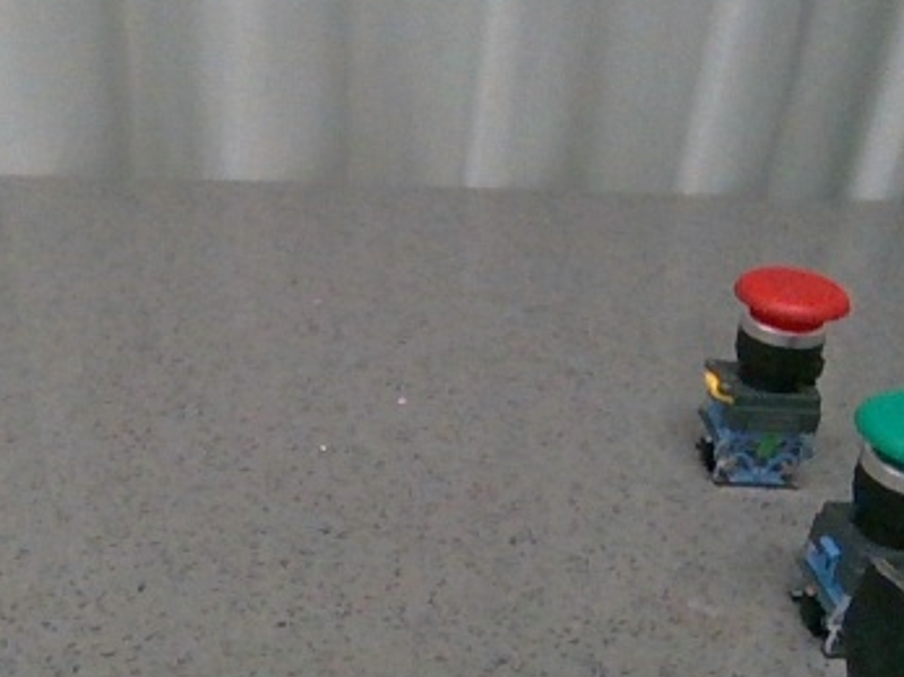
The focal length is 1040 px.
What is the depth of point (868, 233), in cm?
63.0
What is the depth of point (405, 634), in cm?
31.3
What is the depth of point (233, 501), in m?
0.37
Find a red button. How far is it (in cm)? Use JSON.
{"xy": [798, 300], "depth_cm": 34.9}
